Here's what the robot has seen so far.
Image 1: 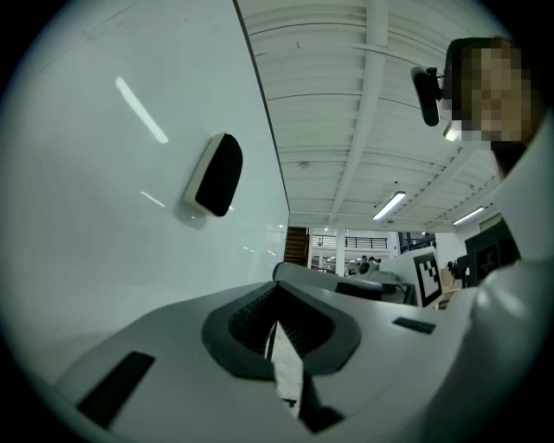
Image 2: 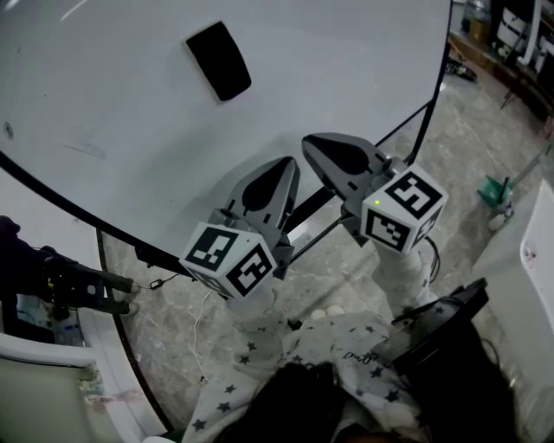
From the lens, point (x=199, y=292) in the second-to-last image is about one hundred sixty-nine millimetres away.
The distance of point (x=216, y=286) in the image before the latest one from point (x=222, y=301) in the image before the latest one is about one hundred seventy-nine millimetres.
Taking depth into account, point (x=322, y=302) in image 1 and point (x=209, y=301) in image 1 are sixty-six millimetres apart.
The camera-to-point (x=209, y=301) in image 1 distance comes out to sixty-four millimetres.
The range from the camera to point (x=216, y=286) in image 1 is two hundred ten millimetres.
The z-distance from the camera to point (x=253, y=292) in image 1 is eighty-four millimetres.
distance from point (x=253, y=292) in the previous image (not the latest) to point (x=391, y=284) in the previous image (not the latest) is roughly one hundred twenty-six millimetres
